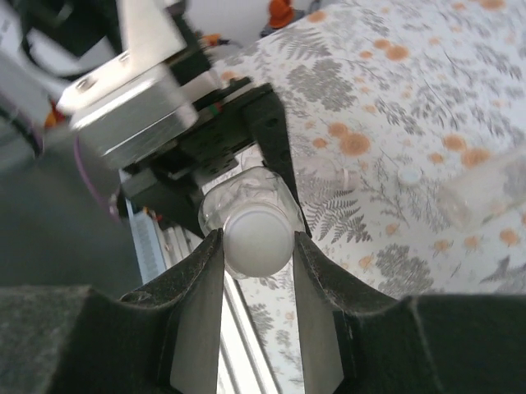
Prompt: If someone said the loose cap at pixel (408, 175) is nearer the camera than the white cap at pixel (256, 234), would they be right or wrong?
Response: wrong

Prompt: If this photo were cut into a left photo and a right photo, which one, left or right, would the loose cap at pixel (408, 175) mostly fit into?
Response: right

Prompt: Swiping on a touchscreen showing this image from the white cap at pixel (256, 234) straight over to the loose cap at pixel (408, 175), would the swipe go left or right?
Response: right

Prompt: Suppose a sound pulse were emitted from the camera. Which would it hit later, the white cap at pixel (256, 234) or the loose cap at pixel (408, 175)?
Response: the loose cap

